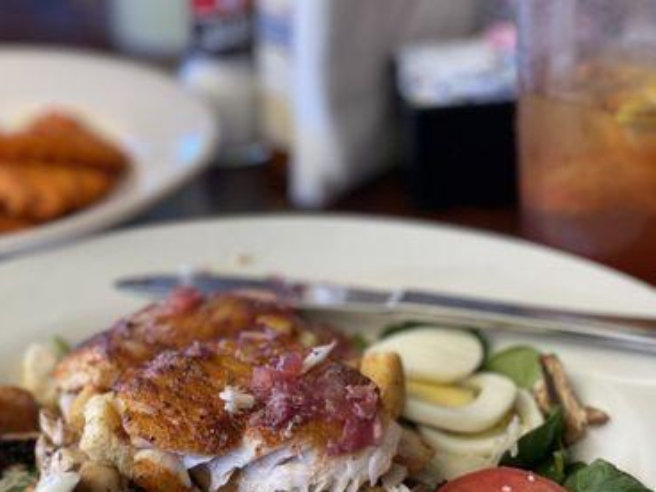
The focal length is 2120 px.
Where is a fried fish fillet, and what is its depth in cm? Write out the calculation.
Pixel: (170, 334)
Edge pixels: (56, 369), (280, 303)
Size in the image = √((280 - 56)² + (369 - 303)²) = 234 px
True size ≈ 7.9 cm
Depth = focal length × true size / size in the image = 2120 × 7.9 / 234 = 71.6 cm
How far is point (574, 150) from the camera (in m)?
0.79
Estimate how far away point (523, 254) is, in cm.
78.0
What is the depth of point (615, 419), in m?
0.68
